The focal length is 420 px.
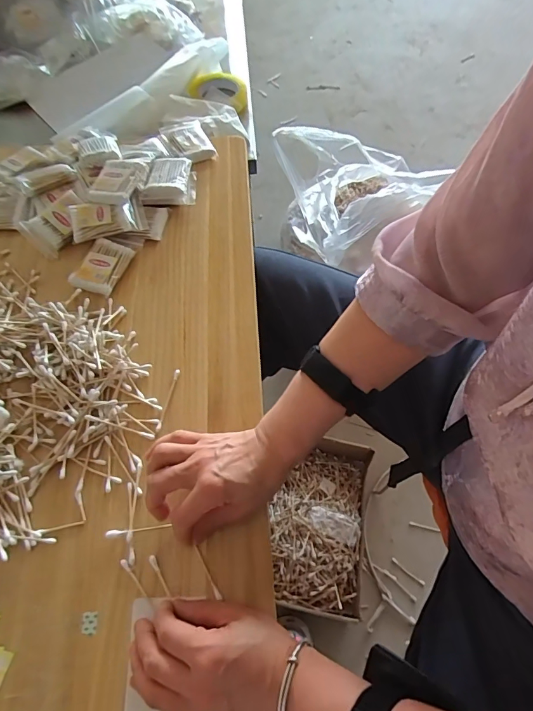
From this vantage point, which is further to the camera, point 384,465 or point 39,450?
point 384,465

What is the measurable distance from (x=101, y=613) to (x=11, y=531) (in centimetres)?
11.3

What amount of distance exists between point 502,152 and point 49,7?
103.2 cm

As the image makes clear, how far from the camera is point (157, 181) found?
57.2 cm

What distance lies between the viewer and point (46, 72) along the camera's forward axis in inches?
31.15

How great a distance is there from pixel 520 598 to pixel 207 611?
0.796 ft

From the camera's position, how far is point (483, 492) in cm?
31.0

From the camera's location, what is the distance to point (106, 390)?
45.9 cm

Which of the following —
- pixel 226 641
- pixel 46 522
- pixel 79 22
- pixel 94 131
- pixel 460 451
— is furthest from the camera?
pixel 79 22

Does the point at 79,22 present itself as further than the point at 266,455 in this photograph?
Yes

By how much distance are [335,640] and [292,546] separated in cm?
17.5

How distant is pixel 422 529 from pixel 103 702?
2.264ft

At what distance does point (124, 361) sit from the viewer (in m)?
0.47

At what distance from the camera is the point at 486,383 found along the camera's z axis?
0.25m

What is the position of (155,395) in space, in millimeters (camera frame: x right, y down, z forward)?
(-122, 44, 460)

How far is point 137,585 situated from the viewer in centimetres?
37.5

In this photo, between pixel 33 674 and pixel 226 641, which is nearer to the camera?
pixel 226 641

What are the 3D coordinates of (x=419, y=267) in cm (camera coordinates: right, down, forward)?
(11.6, -6.7, 31.7)

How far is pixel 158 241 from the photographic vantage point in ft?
1.83

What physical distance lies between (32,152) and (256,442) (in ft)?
1.87

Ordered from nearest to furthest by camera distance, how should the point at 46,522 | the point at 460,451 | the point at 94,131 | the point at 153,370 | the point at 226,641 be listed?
the point at 226,641 → the point at 460,451 → the point at 46,522 → the point at 153,370 → the point at 94,131

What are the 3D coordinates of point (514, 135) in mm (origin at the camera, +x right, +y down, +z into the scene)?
(140, -124, 236)

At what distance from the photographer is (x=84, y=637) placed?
0.36 meters
